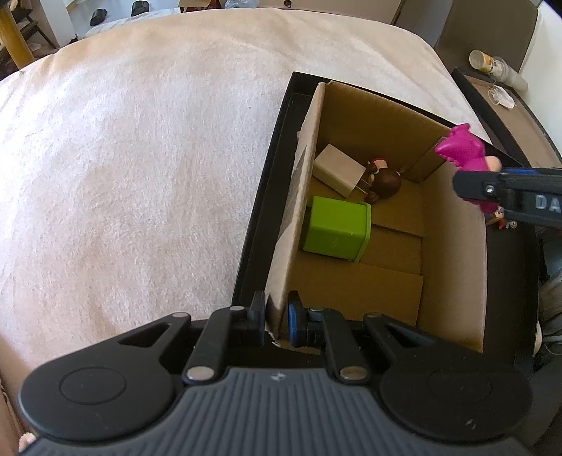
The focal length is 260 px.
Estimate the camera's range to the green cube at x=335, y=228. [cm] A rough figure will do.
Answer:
About 19 centimeters.
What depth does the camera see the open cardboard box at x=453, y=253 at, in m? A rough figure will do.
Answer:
About 0.19 meters.
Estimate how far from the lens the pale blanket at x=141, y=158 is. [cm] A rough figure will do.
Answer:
About 25 centimeters.
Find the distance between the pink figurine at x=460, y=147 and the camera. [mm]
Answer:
About 140 millimeters.
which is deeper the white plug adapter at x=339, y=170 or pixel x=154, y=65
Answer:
Pixel x=154, y=65.
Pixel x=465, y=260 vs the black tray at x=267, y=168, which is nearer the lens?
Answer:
Pixel x=465, y=260.
